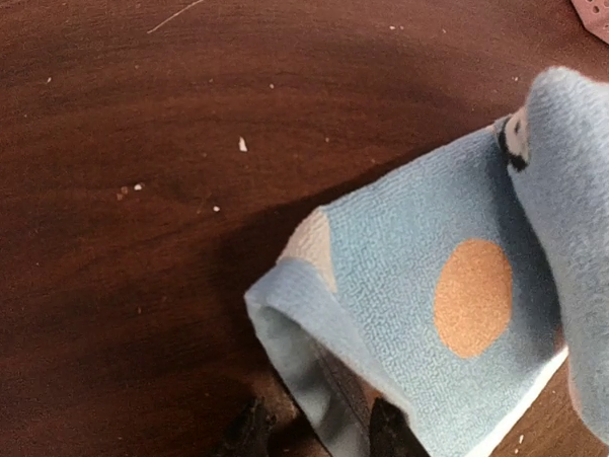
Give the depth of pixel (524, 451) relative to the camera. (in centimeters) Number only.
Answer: 13.2
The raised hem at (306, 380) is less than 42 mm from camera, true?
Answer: Nope
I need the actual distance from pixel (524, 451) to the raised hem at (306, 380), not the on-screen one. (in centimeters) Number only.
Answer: 14.8
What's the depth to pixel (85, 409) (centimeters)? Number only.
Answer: 7.8
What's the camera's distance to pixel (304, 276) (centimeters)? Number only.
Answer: 7.9
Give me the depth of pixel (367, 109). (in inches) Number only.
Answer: 4.7
